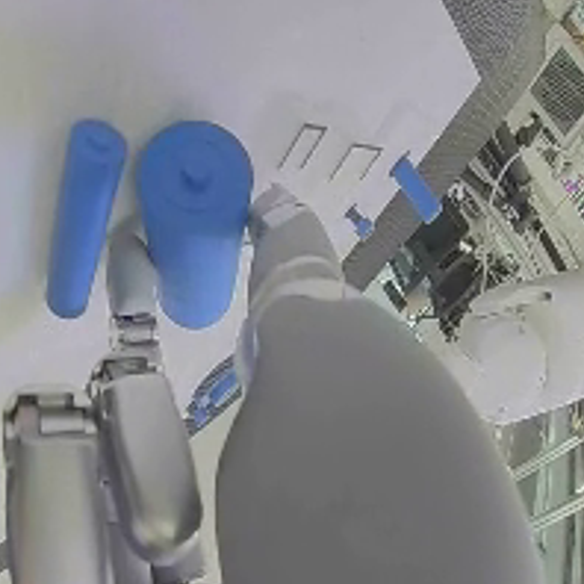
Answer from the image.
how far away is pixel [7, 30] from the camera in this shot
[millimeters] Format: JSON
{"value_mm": 60}

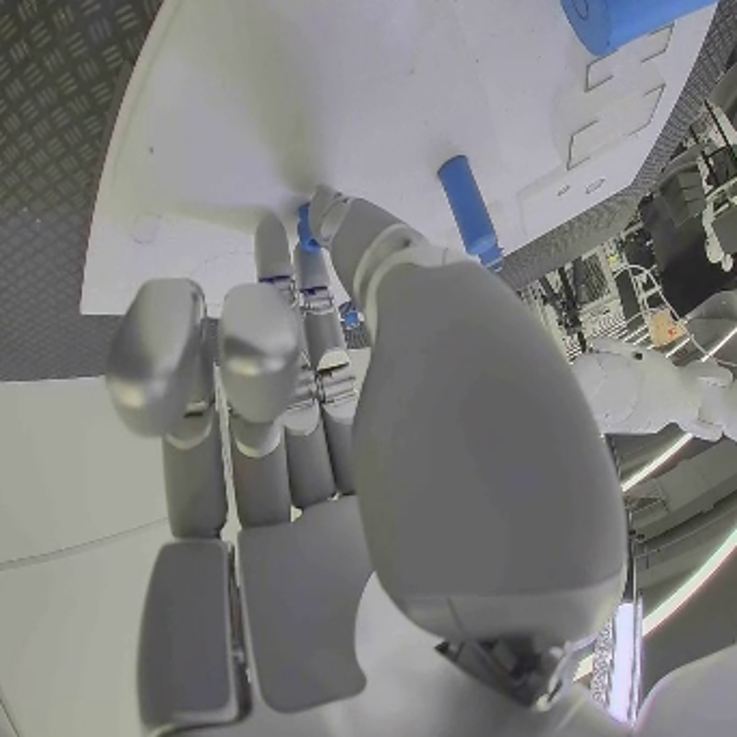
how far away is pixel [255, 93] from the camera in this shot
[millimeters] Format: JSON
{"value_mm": 77}

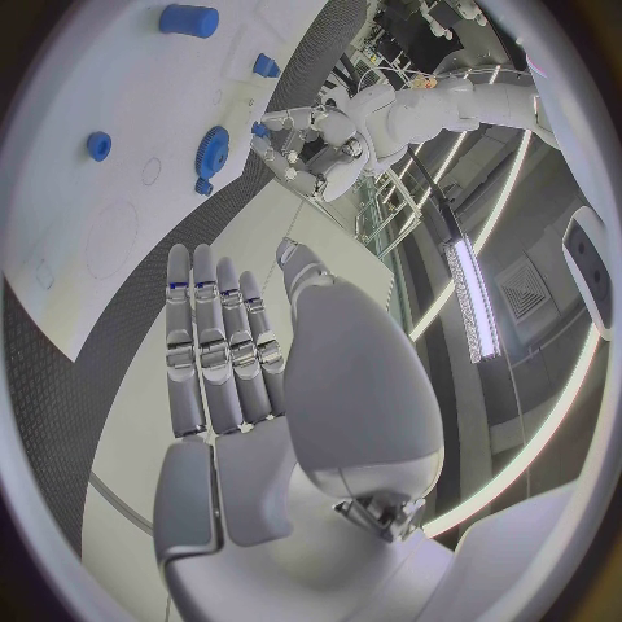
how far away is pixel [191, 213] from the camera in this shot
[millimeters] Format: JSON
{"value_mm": 234}

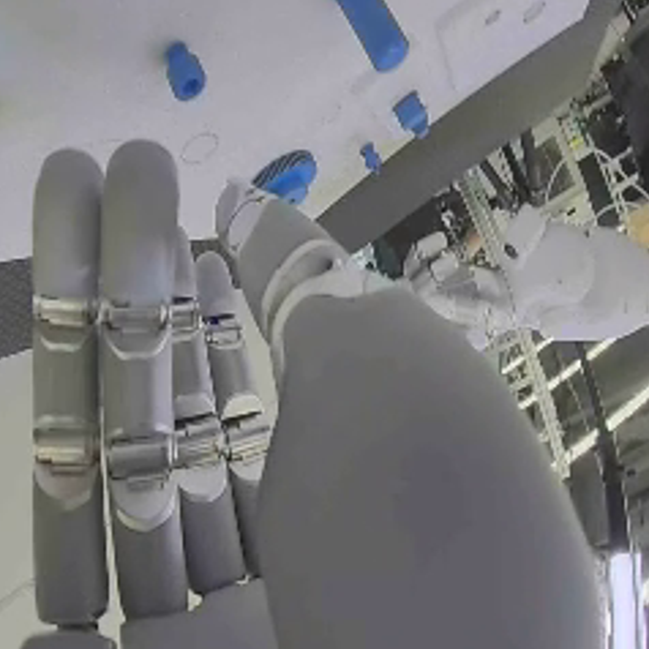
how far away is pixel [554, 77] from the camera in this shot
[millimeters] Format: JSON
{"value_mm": 429}

